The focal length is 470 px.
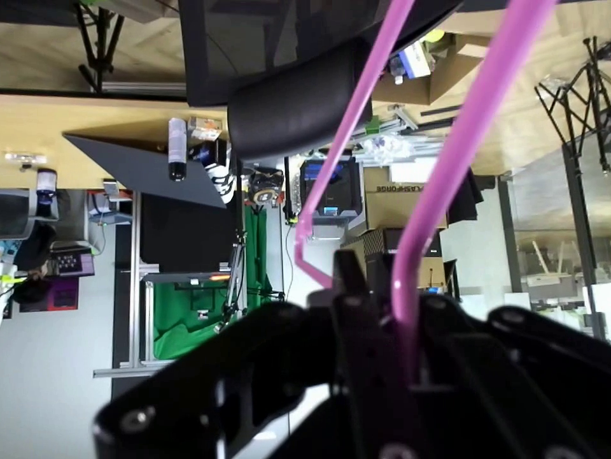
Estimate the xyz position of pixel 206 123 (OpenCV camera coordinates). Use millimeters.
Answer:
(-296, -317, 1383)

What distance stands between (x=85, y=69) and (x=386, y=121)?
1.988 m

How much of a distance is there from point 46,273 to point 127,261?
61.5 centimetres

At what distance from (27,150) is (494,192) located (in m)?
4.211

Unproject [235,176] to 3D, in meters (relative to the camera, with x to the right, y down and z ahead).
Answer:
(-0.263, -0.196, 1.728)

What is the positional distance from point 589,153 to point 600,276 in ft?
3.134

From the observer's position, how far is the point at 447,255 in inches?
175.73

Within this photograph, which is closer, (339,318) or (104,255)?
(339,318)

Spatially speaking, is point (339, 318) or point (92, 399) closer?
point (339, 318)

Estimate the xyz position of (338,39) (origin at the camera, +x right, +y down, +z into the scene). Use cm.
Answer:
(5.2, -30.1, 74.7)

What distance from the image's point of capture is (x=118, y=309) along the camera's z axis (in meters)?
3.754

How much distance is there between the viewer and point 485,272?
4506mm

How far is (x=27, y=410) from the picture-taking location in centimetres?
348.5

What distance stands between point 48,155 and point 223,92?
1.040 meters

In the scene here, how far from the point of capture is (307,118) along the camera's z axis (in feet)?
2.370

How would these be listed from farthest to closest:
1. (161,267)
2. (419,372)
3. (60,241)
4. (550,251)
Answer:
(550,251), (60,241), (161,267), (419,372)

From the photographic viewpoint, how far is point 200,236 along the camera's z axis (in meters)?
2.461

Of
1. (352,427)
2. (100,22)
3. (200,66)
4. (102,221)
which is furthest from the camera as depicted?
(102,221)

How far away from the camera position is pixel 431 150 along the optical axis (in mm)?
3612

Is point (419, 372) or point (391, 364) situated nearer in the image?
point (391, 364)

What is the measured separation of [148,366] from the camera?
266.0 cm

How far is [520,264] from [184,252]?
135.79 inches

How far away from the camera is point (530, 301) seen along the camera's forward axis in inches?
176.71
